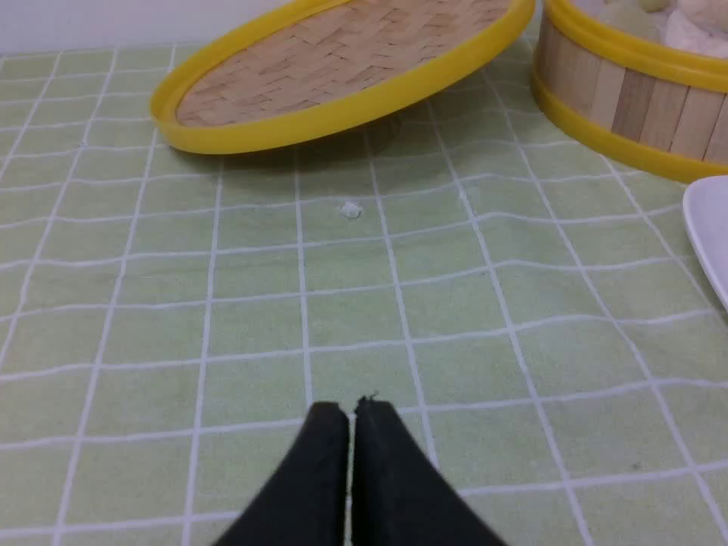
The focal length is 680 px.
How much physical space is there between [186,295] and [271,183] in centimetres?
10.5

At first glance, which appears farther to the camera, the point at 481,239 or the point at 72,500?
the point at 481,239

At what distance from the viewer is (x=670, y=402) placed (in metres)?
0.287

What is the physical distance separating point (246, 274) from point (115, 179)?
0.133 m

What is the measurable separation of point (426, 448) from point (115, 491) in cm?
12.2

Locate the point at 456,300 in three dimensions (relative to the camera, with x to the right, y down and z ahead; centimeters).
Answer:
(4.5, 1.4, 33.5)

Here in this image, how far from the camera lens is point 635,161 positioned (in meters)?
0.415

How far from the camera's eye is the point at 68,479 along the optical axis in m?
0.265

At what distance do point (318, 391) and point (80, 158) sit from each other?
10.19 inches

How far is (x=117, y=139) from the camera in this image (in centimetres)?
46.3

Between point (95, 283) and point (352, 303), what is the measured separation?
135mm

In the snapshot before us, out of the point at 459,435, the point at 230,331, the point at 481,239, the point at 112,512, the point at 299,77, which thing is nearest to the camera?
the point at 112,512

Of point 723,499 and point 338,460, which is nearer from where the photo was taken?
point 338,460

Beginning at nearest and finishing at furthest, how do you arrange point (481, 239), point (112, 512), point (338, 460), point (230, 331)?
point (338, 460)
point (112, 512)
point (230, 331)
point (481, 239)

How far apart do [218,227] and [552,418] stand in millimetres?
208

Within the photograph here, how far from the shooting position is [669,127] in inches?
15.52

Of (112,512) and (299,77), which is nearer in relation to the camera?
(112,512)

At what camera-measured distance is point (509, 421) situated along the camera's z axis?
0.282 meters

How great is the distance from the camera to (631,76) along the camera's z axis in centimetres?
39.3

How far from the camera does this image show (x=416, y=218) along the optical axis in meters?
0.387

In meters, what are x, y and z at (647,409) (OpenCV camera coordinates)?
(0.115, 0.056, 0.285)

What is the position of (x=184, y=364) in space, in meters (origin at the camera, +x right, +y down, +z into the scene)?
(-0.082, 0.042, 0.309)

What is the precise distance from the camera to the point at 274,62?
1.710 ft
